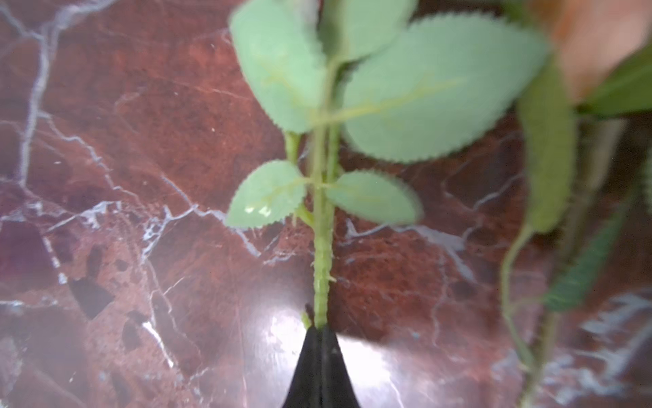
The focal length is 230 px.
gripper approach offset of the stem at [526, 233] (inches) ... 0.3
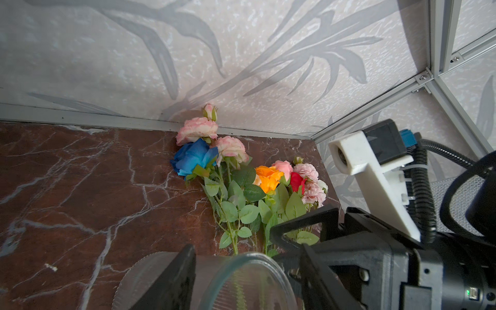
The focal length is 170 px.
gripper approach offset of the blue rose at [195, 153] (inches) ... 7.1
